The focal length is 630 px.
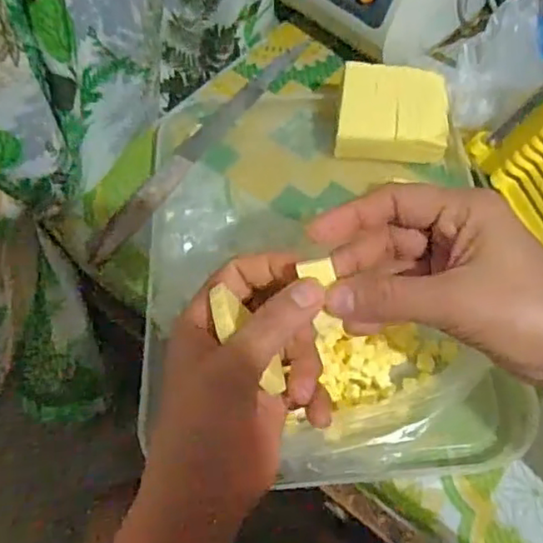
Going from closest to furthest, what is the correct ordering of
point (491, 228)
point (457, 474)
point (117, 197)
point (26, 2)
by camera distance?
1. point (491, 228)
2. point (26, 2)
3. point (457, 474)
4. point (117, 197)

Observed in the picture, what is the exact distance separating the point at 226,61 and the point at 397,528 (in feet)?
1.327

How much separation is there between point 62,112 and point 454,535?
339mm

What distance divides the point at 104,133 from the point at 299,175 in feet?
0.494

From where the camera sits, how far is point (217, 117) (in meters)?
0.516

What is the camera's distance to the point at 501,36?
492 mm

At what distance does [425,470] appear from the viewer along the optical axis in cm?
37.8

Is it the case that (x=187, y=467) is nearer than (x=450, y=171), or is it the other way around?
(x=187, y=467)

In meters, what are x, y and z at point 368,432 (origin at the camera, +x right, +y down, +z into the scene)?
(0.060, 0.098, 0.385)

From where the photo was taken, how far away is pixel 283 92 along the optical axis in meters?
0.556

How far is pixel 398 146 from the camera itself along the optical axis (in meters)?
0.470

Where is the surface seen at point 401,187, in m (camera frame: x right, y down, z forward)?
(0.059, -0.038, 0.280)

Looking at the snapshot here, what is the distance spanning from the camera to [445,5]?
0.509m

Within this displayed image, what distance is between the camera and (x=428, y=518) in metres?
0.371

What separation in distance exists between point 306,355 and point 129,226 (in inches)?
7.10

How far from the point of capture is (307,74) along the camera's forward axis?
0.563m

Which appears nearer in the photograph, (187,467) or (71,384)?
(187,467)

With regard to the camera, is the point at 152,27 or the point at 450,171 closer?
the point at 152,27

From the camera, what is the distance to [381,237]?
30.1 cm

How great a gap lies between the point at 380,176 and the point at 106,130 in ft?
0.702

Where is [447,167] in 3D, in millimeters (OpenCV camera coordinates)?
(144, -85, 499)

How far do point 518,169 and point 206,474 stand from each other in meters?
0.317

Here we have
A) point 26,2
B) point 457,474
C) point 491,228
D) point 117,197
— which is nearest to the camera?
point 491,228
